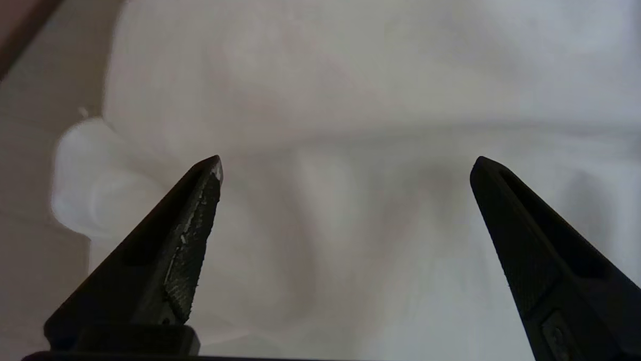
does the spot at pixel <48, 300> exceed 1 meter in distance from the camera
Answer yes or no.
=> No
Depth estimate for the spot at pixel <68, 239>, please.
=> 0.667 meters
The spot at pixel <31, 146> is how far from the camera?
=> 0.713 meters
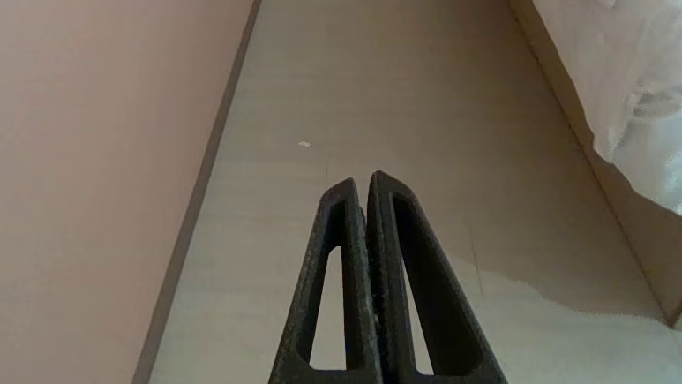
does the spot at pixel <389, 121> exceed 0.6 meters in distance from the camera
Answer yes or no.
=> Yes
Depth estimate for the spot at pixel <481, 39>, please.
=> 1.774 meters
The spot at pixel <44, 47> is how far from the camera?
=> 0.587 meters
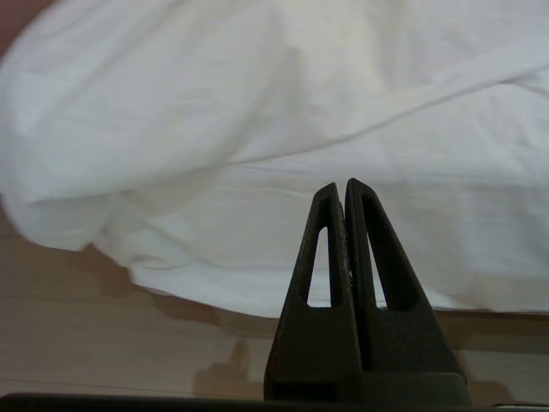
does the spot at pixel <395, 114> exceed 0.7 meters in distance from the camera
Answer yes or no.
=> No
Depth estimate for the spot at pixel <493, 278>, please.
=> 0.473 meters
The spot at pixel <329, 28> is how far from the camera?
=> 0.418 meters
